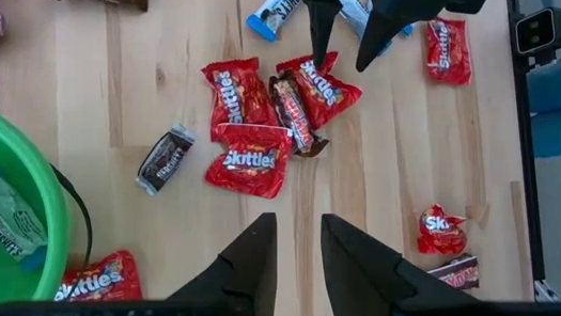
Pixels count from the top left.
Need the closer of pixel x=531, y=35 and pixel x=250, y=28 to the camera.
pixel x=250, y=28
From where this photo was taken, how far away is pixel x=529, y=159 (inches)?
~18.1 inches
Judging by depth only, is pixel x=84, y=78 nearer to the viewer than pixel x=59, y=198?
no
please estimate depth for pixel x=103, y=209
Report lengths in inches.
~12.3 inches
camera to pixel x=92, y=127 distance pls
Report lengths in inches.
~12.4 inches
